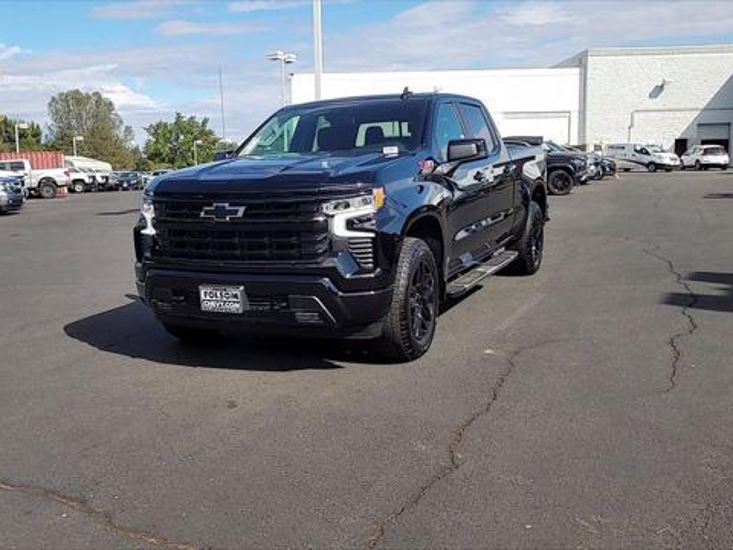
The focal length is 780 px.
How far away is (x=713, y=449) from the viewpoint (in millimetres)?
4175

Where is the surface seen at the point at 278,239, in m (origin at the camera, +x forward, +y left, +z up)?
(5.18, 0.58, 0.24)

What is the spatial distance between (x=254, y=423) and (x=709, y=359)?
11.2 ft

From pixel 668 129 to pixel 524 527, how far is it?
196 feet

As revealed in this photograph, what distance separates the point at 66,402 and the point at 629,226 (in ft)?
41.0

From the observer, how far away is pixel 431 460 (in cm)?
400

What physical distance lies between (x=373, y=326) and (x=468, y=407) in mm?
890

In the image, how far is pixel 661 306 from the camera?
7728 millimetres

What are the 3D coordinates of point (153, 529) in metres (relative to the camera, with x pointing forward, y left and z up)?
(3.29, 0.90, -1.08)

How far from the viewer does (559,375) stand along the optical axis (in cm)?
547

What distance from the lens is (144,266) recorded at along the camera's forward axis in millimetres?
5710

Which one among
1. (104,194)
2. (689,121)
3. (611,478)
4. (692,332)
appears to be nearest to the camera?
(611,478)

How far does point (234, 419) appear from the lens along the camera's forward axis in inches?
182

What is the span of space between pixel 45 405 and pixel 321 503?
230cm

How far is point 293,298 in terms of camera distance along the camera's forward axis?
5.08 metres

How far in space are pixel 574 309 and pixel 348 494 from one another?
4573 mm

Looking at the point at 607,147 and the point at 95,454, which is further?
the point at 607,147

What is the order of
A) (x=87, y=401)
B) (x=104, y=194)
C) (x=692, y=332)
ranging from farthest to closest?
(x=104, y=194) > (x=692, y=332) > (x=87, y=401)

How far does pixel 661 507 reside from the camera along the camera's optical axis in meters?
3.51

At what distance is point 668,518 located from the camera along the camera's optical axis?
342cm

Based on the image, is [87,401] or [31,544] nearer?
[31,544]

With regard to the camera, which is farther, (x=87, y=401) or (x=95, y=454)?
(x=87, y=401)

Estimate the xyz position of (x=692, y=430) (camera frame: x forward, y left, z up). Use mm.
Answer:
(4441, -1801, -858)
